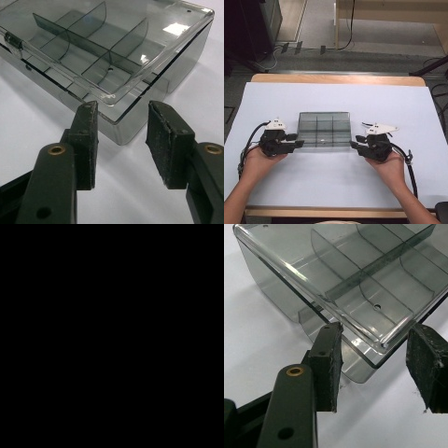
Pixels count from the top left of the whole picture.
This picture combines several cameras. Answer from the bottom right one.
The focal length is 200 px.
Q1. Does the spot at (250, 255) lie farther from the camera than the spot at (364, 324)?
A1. no

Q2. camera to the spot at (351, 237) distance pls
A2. roughly 20.0 cm

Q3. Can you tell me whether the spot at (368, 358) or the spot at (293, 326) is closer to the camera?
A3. the spot at (368, 358)

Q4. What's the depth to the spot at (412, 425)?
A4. roughly 13.1 cm

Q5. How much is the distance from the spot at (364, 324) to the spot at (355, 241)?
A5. roughly 9.4 cm

